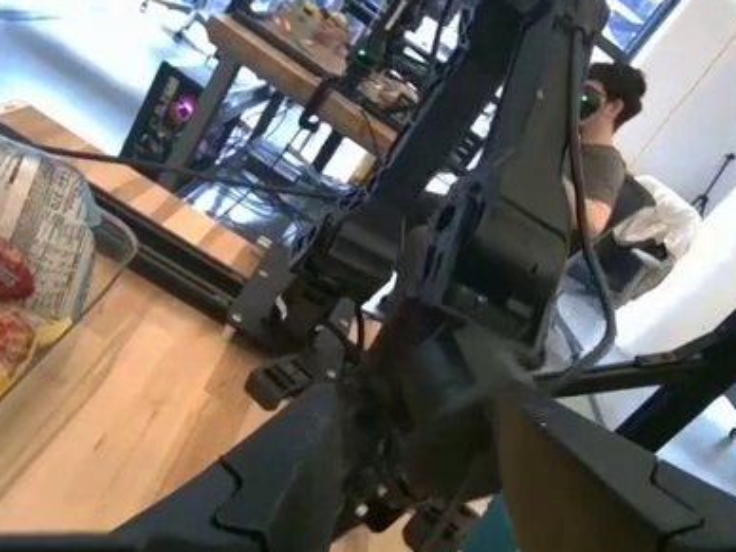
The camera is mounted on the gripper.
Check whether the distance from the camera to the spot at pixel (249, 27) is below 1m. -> No.
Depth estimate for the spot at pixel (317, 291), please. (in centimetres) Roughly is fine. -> 60cm.
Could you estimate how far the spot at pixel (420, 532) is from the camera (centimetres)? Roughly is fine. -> 37cm.
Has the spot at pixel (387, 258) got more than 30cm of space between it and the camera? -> Yes.
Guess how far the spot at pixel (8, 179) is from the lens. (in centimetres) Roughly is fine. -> 40cm.
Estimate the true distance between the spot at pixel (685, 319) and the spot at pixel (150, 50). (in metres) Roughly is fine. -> 3.75m.
